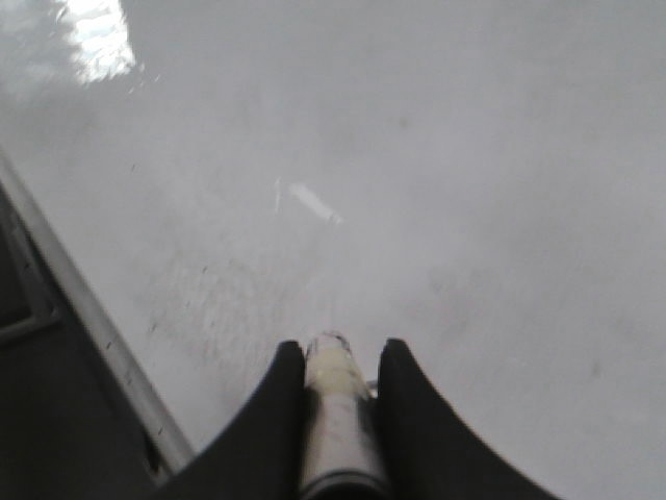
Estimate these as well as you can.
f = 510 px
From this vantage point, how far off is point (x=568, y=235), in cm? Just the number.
24.4
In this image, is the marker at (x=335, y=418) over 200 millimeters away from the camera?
No.
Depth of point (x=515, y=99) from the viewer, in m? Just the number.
0.267
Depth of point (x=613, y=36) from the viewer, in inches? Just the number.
9.9
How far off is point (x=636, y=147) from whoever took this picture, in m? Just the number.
0.238
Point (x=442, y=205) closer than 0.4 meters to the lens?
Yes.
